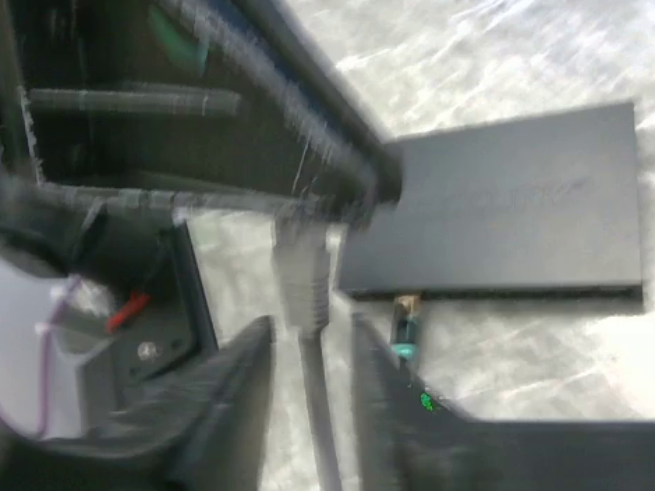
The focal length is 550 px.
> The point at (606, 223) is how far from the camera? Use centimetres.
The camera is 25.8 cm from the point at (606, 223).
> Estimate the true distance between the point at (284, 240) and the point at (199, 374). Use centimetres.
4.8 cm or so.
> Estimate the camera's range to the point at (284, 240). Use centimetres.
About 14.0 cm.
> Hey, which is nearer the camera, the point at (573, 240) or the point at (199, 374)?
Closer: the point at (199, 374)
